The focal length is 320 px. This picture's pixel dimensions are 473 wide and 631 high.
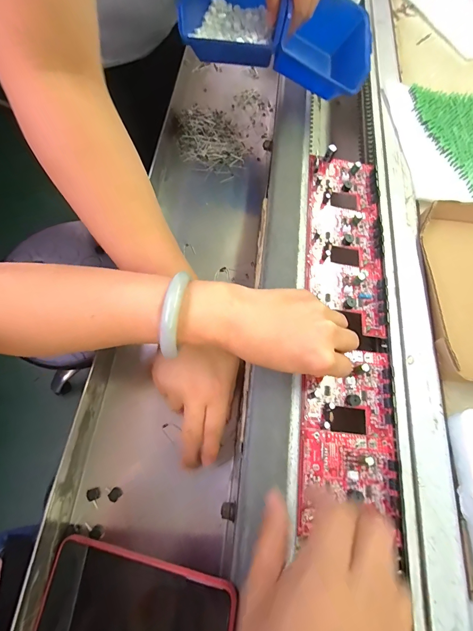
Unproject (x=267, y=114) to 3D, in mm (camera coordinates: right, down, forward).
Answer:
(53, -337, 521)

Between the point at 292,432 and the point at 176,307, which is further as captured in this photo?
the point at 292,432

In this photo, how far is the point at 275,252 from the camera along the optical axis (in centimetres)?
36.4

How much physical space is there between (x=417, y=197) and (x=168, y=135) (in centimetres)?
37.2

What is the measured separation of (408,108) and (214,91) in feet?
1.02

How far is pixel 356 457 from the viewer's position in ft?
1.00

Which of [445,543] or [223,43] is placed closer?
[445,543]

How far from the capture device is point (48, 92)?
0.23 meters

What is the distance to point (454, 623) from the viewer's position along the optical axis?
0.26 metres

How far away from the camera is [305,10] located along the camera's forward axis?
1.156ft

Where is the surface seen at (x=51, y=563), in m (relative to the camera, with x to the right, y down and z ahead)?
(-0.159, 0.214, 0.289)

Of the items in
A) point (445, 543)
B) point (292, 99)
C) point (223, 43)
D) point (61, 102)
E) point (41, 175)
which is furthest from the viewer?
point (41, 175)

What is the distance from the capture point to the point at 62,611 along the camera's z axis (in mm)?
299

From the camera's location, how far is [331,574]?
16.9 cm

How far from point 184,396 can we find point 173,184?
1.028ft

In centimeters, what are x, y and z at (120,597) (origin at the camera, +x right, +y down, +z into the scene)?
(-12.0, 29.2, 34.7)

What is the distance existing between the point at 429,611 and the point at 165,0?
2.241ft

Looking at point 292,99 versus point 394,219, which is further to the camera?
point 292,99

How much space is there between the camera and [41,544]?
28.2 cm

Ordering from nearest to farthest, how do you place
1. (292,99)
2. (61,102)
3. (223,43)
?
(61,102)
(223,43)
(292,99)

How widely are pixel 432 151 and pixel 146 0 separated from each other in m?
0.42

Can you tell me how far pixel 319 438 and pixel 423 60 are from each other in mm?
680

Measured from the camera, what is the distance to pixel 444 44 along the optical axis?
563 mm
